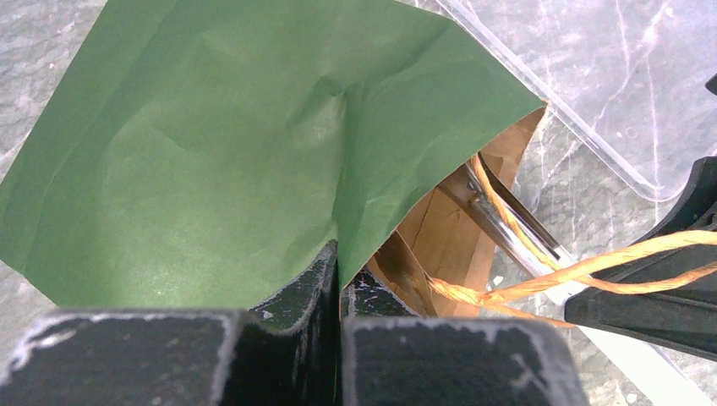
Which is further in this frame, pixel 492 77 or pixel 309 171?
pixel 309 171

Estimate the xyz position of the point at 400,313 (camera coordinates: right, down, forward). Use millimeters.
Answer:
(9, 24, 80)

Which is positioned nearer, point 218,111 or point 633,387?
point 218,111

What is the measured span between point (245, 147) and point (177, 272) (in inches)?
3.03

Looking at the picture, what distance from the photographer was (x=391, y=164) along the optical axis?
0.435 ft

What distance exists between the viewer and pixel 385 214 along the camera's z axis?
0.393ft

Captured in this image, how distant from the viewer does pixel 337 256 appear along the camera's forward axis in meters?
0.126

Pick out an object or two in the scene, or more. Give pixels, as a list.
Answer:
- tweezers (492, 222)

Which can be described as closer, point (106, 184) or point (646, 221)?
point (106, 184)

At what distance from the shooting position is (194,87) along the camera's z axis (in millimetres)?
207

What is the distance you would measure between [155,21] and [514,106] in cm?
22.0

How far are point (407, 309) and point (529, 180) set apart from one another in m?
0.281

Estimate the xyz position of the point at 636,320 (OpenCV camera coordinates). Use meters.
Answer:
(0.142, 0.059, 0.184)

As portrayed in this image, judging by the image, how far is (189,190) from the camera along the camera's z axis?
20.1 cm

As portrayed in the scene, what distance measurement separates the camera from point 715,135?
0.334 m

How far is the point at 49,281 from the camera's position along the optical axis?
20.8 cm

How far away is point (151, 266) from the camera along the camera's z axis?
198mm

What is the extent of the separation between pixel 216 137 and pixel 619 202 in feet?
1.099
